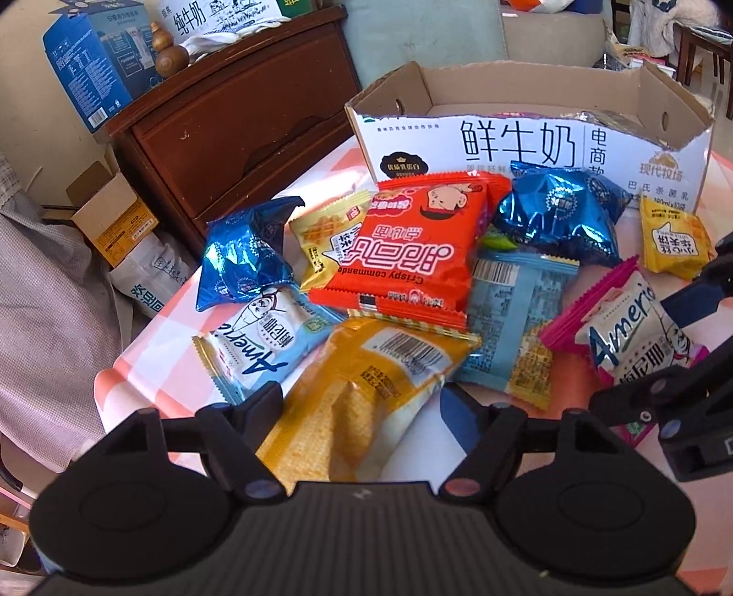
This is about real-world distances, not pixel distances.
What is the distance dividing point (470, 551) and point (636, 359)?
0.124 meters

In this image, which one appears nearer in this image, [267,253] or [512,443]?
[512,443]

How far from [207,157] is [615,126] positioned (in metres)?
0.532

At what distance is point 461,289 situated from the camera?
0.153 m

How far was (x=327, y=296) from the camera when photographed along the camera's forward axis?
7.44 inches

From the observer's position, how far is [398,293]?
0.162m

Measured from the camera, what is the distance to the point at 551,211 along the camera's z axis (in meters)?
0.164

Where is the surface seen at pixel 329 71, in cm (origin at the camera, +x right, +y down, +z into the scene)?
(-6.3, -45.1, 53.8)

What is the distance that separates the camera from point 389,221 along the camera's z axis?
190 mm

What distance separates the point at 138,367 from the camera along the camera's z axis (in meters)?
0.244

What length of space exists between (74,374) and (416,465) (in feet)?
1.861

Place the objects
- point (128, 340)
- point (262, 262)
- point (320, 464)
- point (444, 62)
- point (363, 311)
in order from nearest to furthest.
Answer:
1. point (320, 464)
2. point (363, 311)
3. point (262, 262)
4. point (444, 62)
5. point (128, 340)

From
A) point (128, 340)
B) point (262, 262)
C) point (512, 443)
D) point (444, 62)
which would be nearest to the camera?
point (512, 443)

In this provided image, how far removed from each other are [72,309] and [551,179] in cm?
62.3

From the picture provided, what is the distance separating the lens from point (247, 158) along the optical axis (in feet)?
1.684

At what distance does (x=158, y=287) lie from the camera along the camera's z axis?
1.957ft

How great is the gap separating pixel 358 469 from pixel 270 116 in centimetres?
56.6

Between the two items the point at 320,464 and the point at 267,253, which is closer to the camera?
the point at 320,464

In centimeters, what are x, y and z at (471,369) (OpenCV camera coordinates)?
(5.2, 2.9, 15.6)

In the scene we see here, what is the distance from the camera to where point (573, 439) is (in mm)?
68

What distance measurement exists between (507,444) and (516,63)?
0.402 metres

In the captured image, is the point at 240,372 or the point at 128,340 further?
the point at 128,340

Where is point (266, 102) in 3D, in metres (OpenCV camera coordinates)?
(-0.161, -0.347, 0.486)
